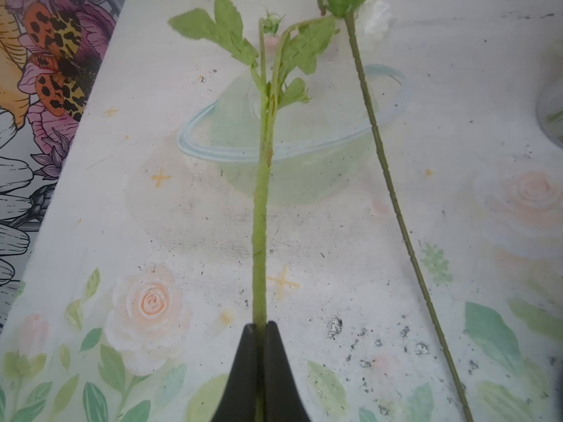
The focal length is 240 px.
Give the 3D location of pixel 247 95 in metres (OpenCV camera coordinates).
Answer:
(-0.045, -0.137, 0.293)

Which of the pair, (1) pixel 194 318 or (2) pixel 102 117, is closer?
(1) pixel 194 318

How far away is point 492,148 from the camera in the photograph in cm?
25.0

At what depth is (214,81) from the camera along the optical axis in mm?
305

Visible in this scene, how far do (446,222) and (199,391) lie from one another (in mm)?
272

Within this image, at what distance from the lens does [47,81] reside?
0.31 meters

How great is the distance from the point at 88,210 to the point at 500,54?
1.652 feet

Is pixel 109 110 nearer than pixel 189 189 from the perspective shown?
No

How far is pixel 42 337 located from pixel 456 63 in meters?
0.54

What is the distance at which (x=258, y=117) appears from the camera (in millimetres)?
283

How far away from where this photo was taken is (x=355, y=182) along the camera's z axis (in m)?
0.25

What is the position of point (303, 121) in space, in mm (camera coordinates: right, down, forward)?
(24, -98, 275)

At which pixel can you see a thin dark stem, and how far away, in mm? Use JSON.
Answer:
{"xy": [403, 229], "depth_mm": 238}

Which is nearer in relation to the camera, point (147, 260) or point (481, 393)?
point (481, 393)

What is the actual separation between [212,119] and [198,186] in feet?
0.28

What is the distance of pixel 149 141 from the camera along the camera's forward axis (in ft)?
0.96

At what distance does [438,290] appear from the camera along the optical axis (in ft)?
0.73

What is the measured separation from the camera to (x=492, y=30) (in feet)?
0.93

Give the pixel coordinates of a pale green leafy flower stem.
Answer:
[260,219]
